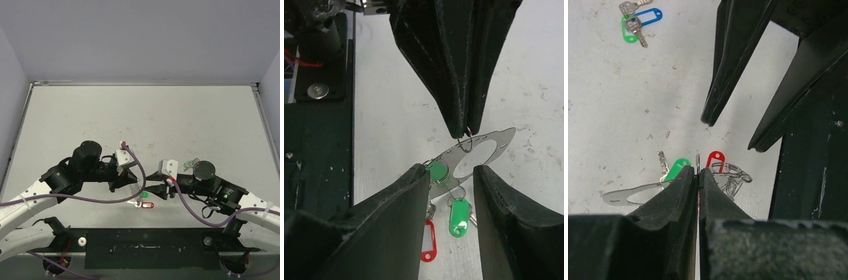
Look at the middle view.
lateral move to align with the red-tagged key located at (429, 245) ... left 29 millimeters
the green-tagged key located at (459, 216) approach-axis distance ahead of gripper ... 43 millimeters
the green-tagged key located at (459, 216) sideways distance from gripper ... right 8 millimeters
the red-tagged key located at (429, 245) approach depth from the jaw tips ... 17 millimeters
